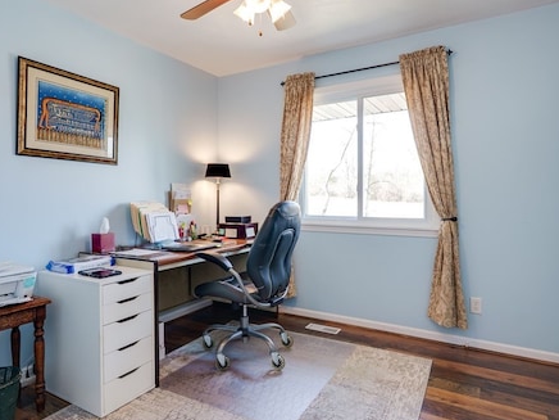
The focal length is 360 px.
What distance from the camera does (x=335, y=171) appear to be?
3.34 m

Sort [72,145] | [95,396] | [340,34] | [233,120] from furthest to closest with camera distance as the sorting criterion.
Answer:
[233,120] → [340,34] → [72,145] → [95,396]

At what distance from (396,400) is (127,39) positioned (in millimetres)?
3152

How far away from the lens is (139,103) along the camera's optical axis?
290 centimetres

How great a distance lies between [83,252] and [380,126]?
258cm

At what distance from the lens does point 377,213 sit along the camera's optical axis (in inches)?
125

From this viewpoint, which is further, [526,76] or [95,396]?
[526,76]

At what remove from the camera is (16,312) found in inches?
68.4

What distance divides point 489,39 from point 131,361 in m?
3.24

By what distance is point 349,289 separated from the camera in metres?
3.24

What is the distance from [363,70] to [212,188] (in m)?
1.92

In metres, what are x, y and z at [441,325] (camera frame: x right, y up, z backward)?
(1.22, -0.87, -2.87)

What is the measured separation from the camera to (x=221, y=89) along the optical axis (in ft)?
12.6

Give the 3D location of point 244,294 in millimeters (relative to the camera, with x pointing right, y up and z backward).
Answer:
(-246, -564, -2432)

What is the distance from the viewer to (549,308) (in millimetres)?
2606

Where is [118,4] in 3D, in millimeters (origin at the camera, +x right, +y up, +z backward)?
(-1096, 1395, -2269)

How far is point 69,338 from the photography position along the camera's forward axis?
1941mm

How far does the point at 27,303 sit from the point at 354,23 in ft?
9.22

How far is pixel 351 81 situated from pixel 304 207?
1225 mm

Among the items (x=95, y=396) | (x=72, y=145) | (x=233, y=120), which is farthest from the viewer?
(x=233, y=120)

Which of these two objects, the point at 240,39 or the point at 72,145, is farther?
the point at 240,39

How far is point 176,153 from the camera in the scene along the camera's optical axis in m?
3.33

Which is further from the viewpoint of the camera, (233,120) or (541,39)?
(233,120)
